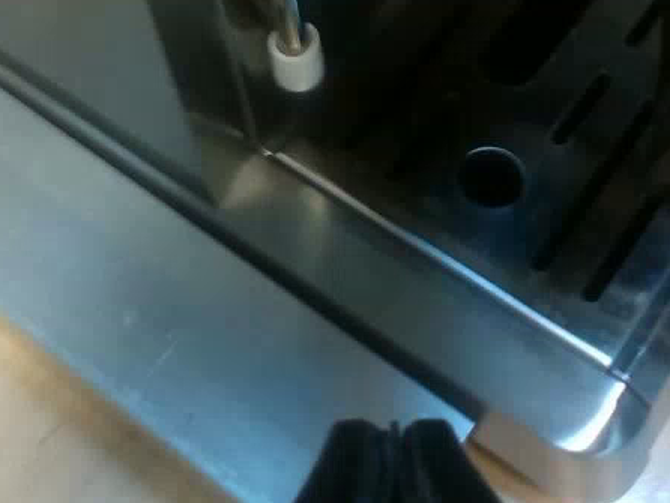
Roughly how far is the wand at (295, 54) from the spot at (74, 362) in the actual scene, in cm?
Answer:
approx 9.7cm
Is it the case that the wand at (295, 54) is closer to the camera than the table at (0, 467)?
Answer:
yes
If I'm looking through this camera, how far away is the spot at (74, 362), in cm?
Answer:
The camera is 23.7cm from the spot at (74, 362).
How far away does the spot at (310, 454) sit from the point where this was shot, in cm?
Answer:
It's 22.6cm away.
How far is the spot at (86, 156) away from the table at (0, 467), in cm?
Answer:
~9.7cm
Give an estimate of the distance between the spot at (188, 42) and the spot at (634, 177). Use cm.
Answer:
approx 12.6cm
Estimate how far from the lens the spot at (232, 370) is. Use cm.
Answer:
Somewhere near 23.6cm.
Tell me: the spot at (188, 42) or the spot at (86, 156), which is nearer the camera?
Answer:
It's the spot at (188, 42).
